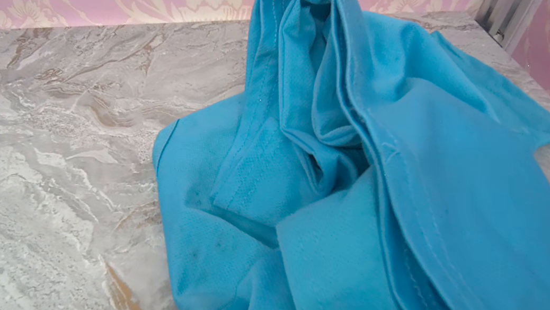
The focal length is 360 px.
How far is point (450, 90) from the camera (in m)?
0.204
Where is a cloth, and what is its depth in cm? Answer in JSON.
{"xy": [373, 240], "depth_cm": 13.3}
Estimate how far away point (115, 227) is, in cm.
21.9
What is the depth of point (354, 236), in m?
0.134
